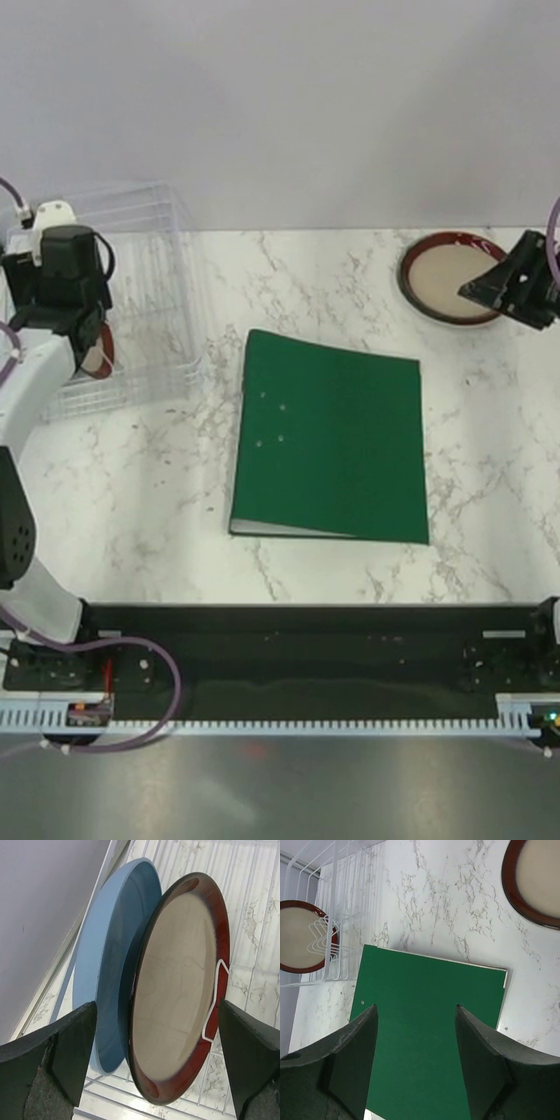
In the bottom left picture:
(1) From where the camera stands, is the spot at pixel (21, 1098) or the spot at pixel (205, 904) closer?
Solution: The nearer one is the spot at pixel (21, 1098).
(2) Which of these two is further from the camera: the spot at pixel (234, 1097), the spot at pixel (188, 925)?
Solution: I'd go with the spot at pixel (188, 925).
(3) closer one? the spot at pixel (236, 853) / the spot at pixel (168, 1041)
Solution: That would be the spot at pixel (168, 1041).
